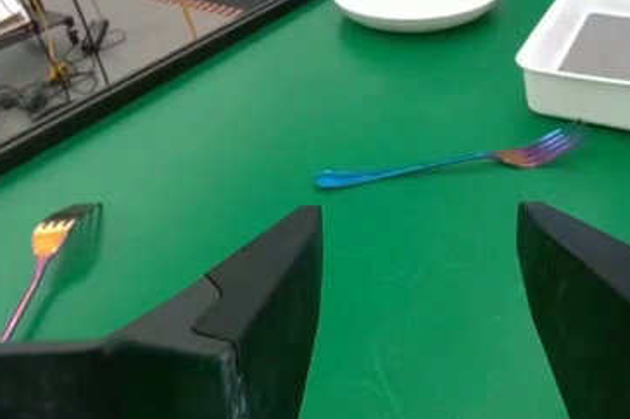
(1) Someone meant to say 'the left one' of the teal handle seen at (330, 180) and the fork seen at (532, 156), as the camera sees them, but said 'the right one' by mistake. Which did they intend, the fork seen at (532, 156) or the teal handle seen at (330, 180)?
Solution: The teal handle
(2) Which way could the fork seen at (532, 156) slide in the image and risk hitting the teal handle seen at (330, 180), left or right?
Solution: Left
